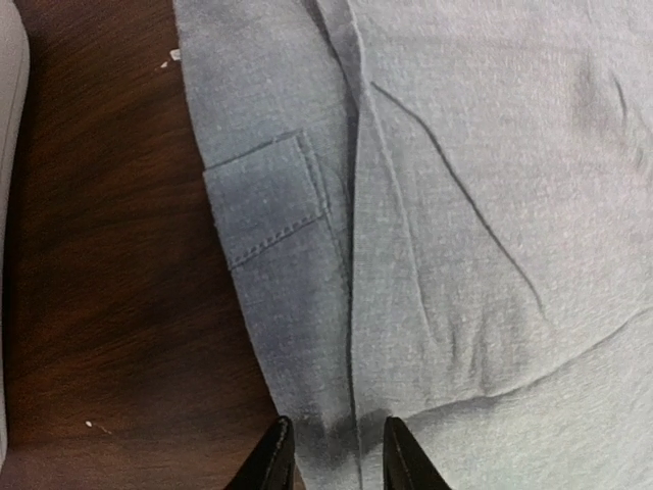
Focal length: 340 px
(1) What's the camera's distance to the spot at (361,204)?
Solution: 9.4 centimeters
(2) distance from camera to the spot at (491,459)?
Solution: 9.6 centimeters
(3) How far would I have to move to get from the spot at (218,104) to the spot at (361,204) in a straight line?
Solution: 5.3 centimeters
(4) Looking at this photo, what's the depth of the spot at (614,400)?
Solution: 9.7 centimeters
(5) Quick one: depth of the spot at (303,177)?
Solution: 9.3 centimeters
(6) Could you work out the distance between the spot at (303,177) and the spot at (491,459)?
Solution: 11.2 centimeters
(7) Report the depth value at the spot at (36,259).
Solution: 9.7 centimeters
